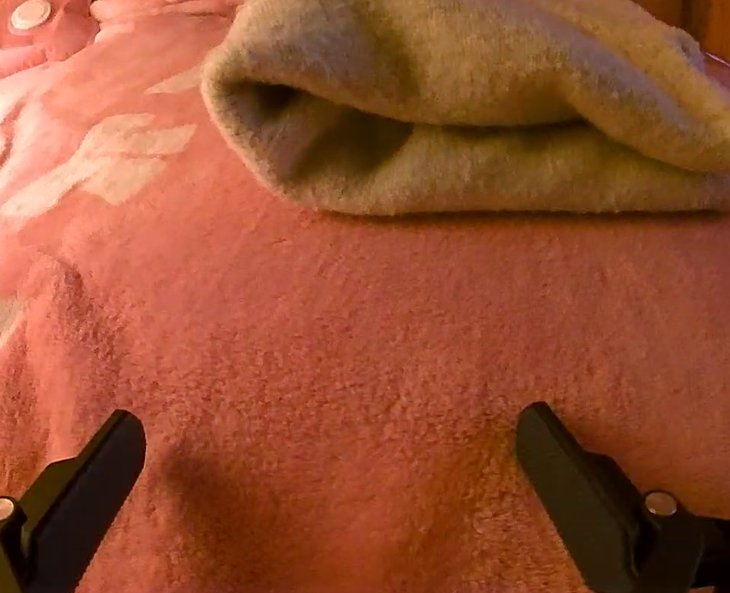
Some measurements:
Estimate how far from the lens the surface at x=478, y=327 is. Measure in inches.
6.5
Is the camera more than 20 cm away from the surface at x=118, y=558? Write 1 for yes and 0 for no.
0
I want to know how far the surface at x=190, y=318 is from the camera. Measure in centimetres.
17.0
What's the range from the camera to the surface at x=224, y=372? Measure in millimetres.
155
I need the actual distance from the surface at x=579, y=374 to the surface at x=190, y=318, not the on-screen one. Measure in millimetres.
146
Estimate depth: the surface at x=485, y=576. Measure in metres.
0.111
